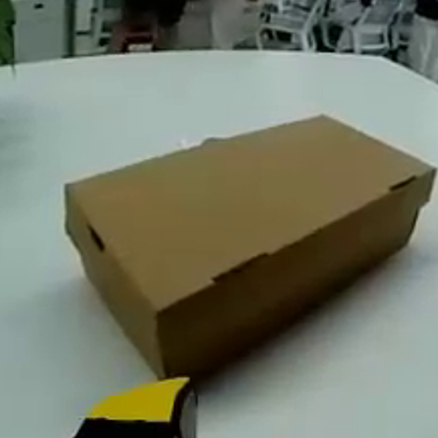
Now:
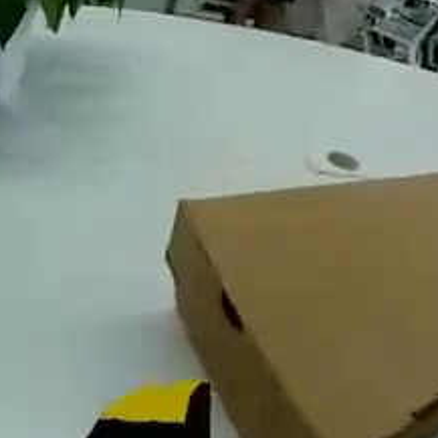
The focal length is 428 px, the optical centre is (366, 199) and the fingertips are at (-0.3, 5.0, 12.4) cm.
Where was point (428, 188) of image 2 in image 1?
[269, 138]
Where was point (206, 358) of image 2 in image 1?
[113, 309]
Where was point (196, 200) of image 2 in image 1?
[77, 182]
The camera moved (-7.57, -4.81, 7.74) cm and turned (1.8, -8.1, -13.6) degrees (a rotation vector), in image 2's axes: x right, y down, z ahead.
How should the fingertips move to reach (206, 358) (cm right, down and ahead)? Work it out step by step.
In image 1: (113, 309)
Lens distortion: too large to triangulate
Depth by eye ≈ 21.4 cm
Right of the camera ≈ -8.9 cm
Down from the camera ≈ 8.8 cm
From the fingertips = (right, down, depth) − fingertips = (-8.9, 8.8, 21.4) − (-0.3, 5.0, 12.4) = (-8.6, 3.8, 9.0) cm
Between the fingers? no
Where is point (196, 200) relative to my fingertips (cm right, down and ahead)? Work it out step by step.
In image 1: (77, 182)
Lens distortion: too large to triangulate
Depth by eye ≈ 21.9 cm
Right of the camera ≈ -9.2 cm
Down from the camera ≈ 0.1 cm
From the fingertips = (right, down, depth) − fingertips = (-9.2, 0.1, 21.9) − (-0.3, 5.0, 12.4) = (-8.9, -4.9, 9.5) cm
Between the fingers? no
